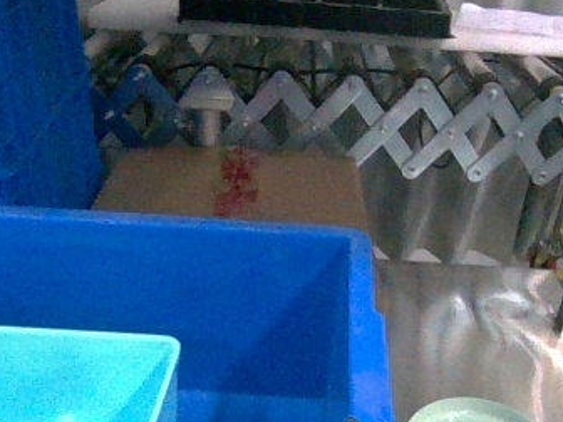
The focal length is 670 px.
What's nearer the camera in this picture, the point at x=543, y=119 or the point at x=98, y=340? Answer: point at x=98, y=340
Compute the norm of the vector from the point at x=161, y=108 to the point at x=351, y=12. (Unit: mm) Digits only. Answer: 355
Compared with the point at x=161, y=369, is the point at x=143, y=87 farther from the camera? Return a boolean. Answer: True
